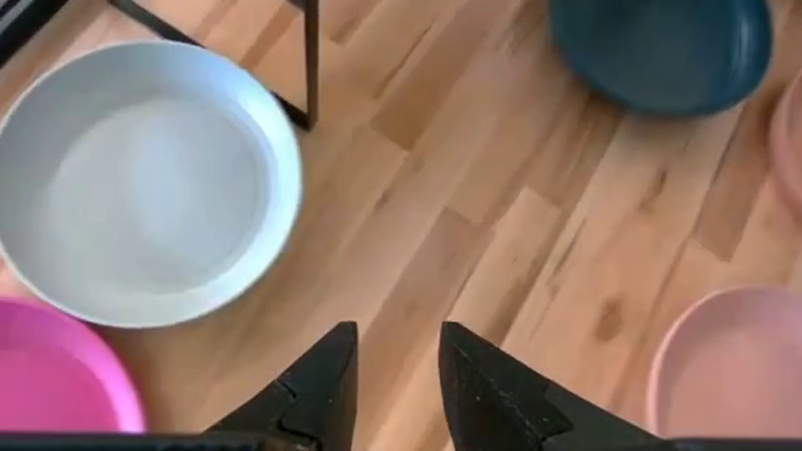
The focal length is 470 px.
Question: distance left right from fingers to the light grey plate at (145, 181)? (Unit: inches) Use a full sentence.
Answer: The off-center distance of the light grey plate from the gripper centerline is 6.4 in left.

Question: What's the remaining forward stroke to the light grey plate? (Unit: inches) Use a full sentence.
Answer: The forward offset of the light grey plate from the gripper's fingertips along the tool axis is 8.9 in.

